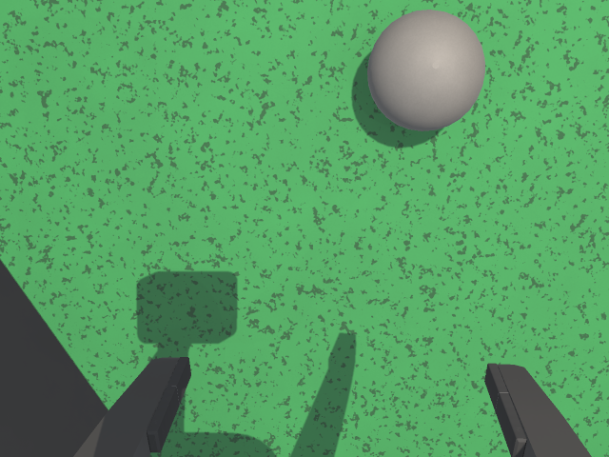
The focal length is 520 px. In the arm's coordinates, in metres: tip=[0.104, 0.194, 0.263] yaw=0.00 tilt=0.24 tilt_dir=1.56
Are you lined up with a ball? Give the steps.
Ball: pixel (426, 69)
Spot straight below the gripper: (339, 238)
Gap right in the picture ≈ 0.036 m
Gap up in the picture ≈ 0.088 m
Picture right, in the arm's axes = (cos(yaw), sin(yaw)) = (cos(0.00), sin(0.00)) = (1.000, 0.000)
Picture up, in the arm's axes = (-sin(yaw), cos(yaw)) = (0.000, 1.000)
Move = gap right × picture right + gap up × picture up = 0.036 × (1.000, 0.000) + 0.088 × (0.000, 1.000) = (0.036, 0.088) m
New position = tip + move = (0.104, 0.194) + (0.036, 0.088) = (0.140, 0.282) m
Length of the move = √(0.036² + 0.088²) = 0.095 m
Lined up (within 0.02 m)? 0.095 ≥ 0.02, so no
